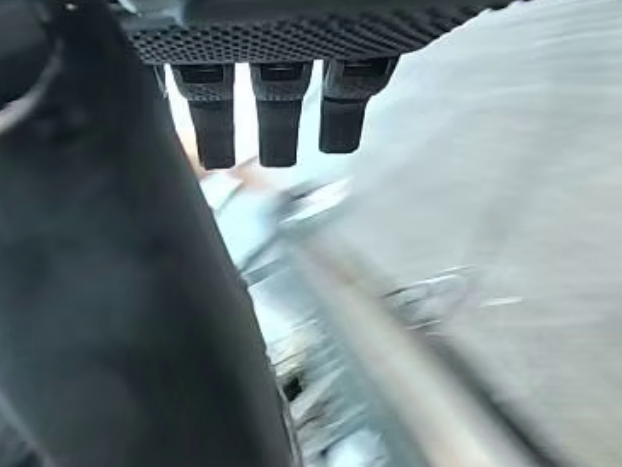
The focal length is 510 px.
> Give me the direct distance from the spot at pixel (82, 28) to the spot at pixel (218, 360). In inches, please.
About 1.6 inches, straight-line.
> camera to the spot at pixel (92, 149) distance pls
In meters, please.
I'd estimate 0.048 meters.
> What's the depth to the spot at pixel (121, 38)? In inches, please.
It's 2.0 inches away.
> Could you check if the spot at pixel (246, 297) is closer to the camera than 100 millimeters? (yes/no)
Yes.
